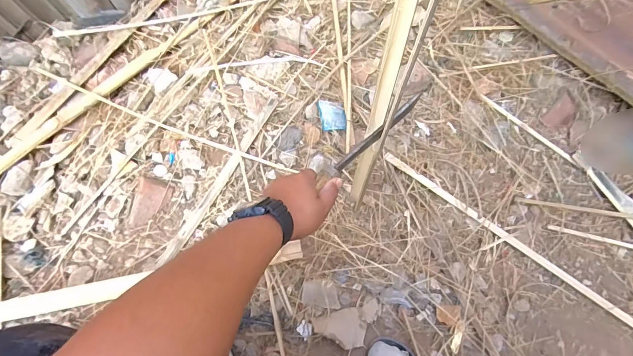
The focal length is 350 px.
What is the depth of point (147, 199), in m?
0.67
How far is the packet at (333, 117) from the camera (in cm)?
75.3
